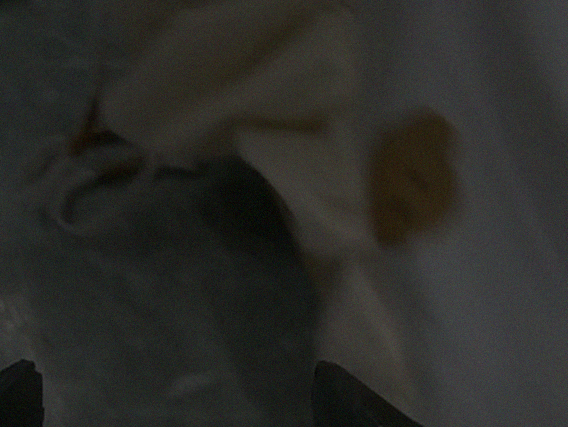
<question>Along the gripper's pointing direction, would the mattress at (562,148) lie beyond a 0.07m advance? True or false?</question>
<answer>false</answer>
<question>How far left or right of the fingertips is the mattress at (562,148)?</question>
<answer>0.088m to the right</answer>
